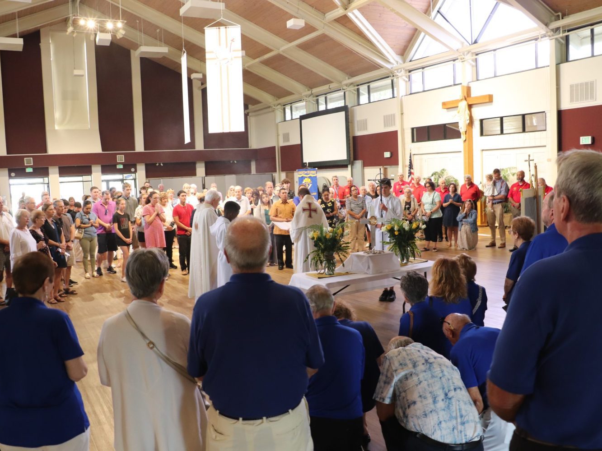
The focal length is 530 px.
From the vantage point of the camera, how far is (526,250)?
13.3ft

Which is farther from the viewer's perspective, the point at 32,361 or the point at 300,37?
the point at 300,37

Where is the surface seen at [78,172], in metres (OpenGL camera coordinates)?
(-8.88, 2.10, -21.33)

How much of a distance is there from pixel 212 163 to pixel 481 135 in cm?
1305

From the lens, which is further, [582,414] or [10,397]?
[10,397]

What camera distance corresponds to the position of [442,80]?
15.8 metres

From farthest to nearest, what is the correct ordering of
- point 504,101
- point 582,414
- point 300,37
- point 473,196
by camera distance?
1. point 300,37
2. point 504,101
3. point 473,196
4. point 582,414

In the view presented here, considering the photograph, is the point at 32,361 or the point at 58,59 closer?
the point at 32,361

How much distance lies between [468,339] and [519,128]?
12.3 meters

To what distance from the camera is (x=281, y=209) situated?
10086mm

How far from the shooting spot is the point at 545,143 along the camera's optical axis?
512 inches

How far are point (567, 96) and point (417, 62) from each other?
4861 millimetres

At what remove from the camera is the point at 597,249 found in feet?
4.31

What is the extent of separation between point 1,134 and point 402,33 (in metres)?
14.9

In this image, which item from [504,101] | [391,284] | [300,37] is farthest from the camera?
[300,37]

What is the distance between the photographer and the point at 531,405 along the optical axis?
1.34 metres

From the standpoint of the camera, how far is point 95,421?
397 centimetres

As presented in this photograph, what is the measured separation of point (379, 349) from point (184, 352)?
1.14m

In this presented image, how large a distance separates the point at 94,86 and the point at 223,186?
20.8 ft

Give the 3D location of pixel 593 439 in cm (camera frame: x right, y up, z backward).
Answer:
(72, -53, -129)

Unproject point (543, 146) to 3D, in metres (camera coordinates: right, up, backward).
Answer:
(6.03, 1.96, -13.08)

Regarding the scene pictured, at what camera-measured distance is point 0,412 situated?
2.23 m

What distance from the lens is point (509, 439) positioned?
2790mm
